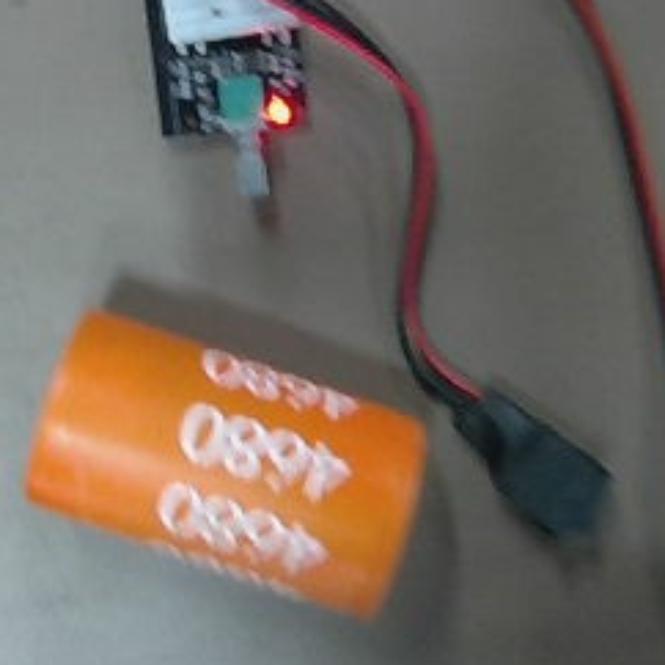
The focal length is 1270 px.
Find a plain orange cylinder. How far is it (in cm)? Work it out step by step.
Pixel: (270, 476)
Edge pixels: (48, 400), (407, 524)
Size in the image = √((407 − 48)² + (524 − 400)²) = 380 px
Real size ≈ 8.0 cm
Distance from the camera = focal length × real size / size in the image = 1270 × 8.0 / 380 = 26.7 cm
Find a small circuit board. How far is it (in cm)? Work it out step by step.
Pixel: (215, 34)
Edge pixels: (151, 29), (287, 14)
Size in the image = √((287 − 151)² + (29 − 14)²) = 137 px
Real size ≈ 3.2 cm
Distance from the camera = focal length × real size / size in the image = 1270 × 3.2 / 137 = 29.7 cm
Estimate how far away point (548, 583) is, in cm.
31.2
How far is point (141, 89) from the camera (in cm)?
30.5
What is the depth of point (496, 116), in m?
0.303
